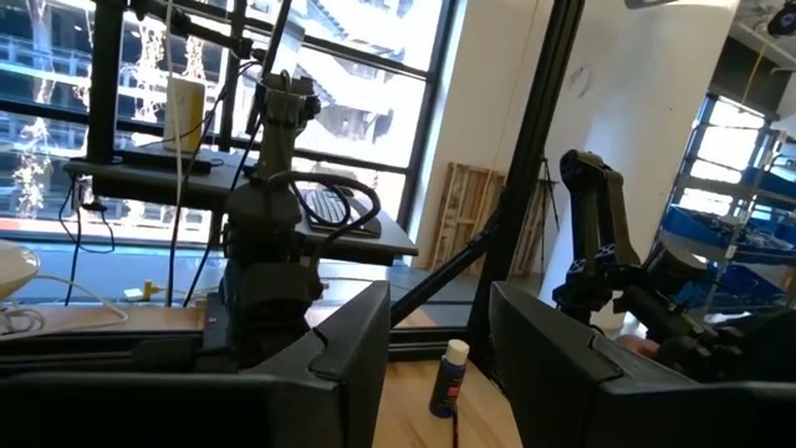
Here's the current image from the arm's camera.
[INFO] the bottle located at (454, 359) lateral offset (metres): 0.06 to the right
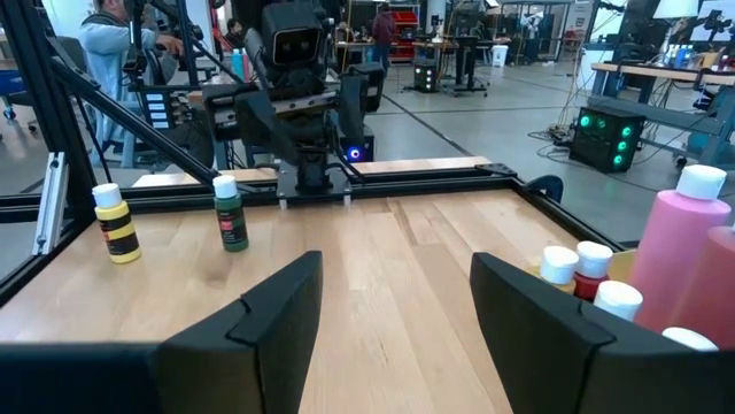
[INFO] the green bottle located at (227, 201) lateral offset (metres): 0.19 to the left
